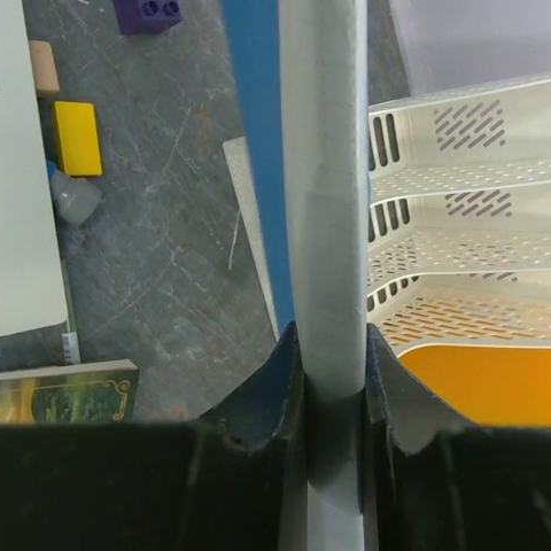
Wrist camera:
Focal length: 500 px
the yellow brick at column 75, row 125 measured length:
0.050 meters
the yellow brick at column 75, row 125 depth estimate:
0.344 meters
